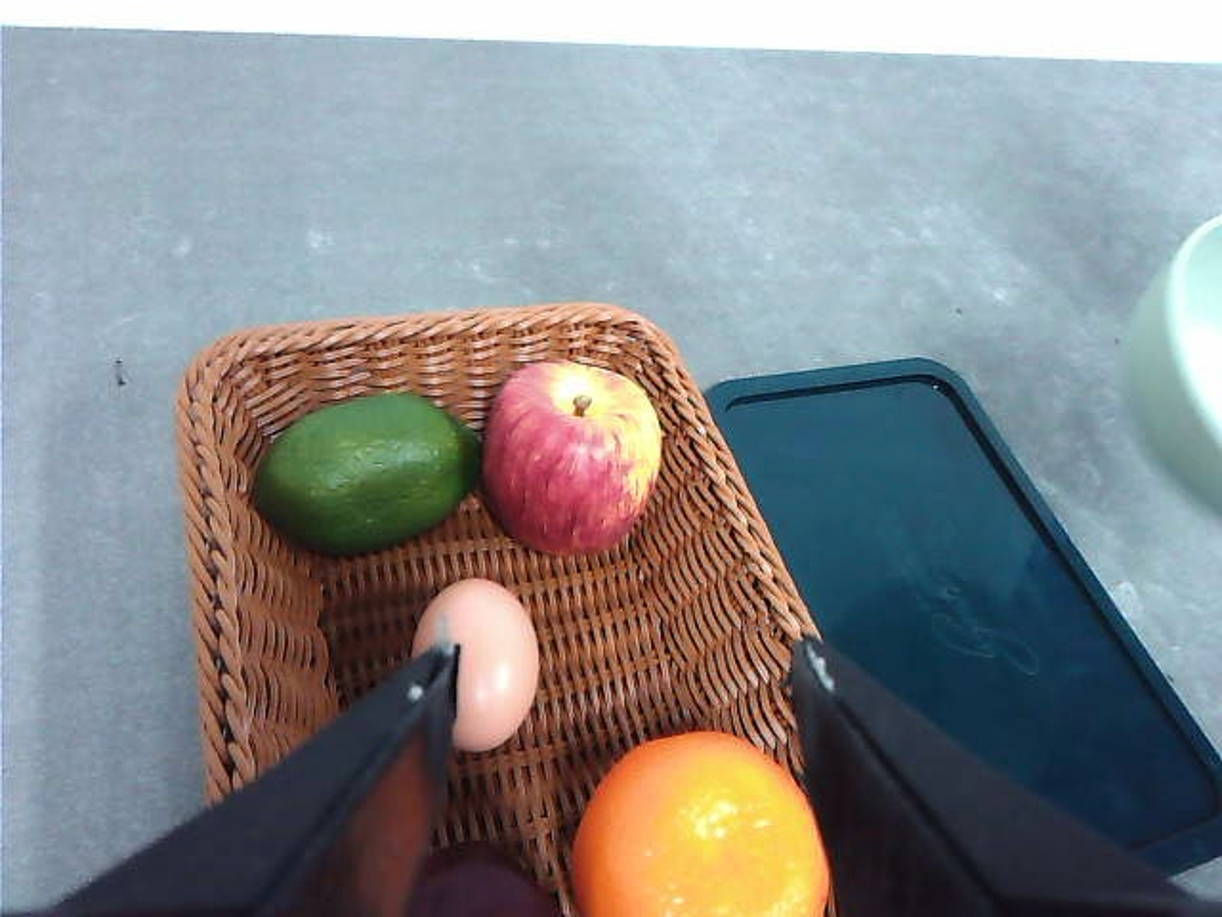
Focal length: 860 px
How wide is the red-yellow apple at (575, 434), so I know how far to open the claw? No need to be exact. ~3 inches
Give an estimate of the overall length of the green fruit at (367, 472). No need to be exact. ~3 inches
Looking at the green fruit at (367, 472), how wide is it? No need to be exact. ~2 inches
